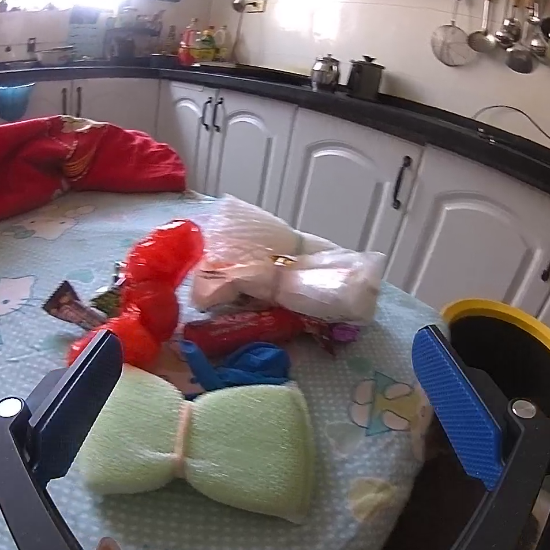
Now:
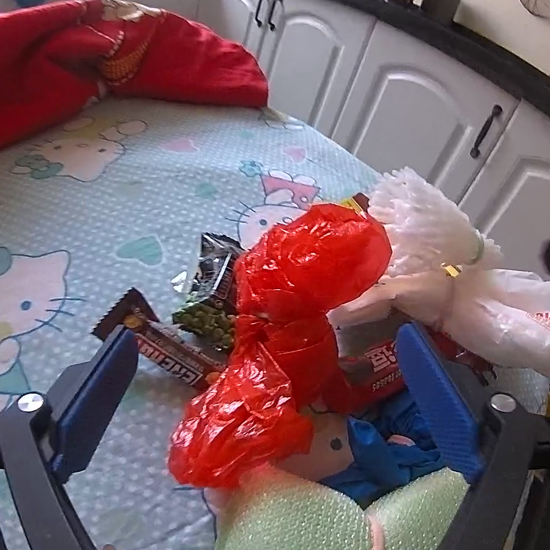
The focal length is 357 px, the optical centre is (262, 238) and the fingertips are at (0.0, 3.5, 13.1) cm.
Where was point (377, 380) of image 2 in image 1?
[214, 329]
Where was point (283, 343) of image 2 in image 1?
[138, 294]
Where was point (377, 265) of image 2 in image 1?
[199, 248]
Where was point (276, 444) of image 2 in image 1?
[130, 351]
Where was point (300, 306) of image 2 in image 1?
[149, 274]
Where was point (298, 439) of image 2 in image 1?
[143, 348]
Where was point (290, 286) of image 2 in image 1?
[142, 264]
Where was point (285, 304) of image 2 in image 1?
[141, 274]
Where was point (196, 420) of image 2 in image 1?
[83, 340]
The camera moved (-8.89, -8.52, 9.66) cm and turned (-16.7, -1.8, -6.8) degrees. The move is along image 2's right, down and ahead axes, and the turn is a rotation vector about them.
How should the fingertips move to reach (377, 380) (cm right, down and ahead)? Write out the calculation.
In image 1: (214, 329)
Lens distortion: large, but it has little effect on this depth
Corrected for the turn = (214, 329) rotated by (16.7, 1.8, 6.8) degrees = (223, 218)
Shift in y = 218 - 380 = -162 px
Pixels from centre = 218 - 238 = -20 px
Depth = (focal length * move down - pixels from centre * move ahead) / shift = (357 * (-8.52) - (-20) * 9.66) / (-162) = (-3041.64 - (-193.2)) / (-162) = -2848.44 / (-162) = 17.6 cm
Right of the camera ≈ 6.2 cm
Down from the camera ≈ 7.7 cm
Offset = (right, down, depth) - fingertips = (6.2, 7.7, 17.6) - (0.0, 3.5, 13.1) = (6.2, 4.2, 4.5) cm
Between the fingers? no
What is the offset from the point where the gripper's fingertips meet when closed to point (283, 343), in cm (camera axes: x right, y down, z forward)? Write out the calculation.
In image 1: (138, 294)
Lens distortion: small
Corrected for the turn = (138, 294) rotated by (16.7, 1.8, 6.8) degrees = (151, 175)
Shift in y = 175 - 343 = -168 px
Pixels from centre = 175 - 238 = -63 px
Depth = (focal length * move down - pixels from centre * move ahead) / shift = (357 * (-8.52) - (-63) * 9.66) / (-168) = (-3041.64 - (-608.58)) / (-168) = -2433.06 / (-168) = 14.5 cm
Right of the camera = (x - centre x) * depth / focal length = (283 - 262) * 14.5 / 357 = 0.9 cm
Down from the camera = (y - centre y) * depth / focal length = (343 - 238) * 14.5 / 357 = 4.3 cm
Offset = (right, down, depth) - fingertips = (0.9, 4.3, 14.5) - (0.0, 3.5, 13.1) = (0.9, 0.8, 1.4) cm
Between the fingers? maybe
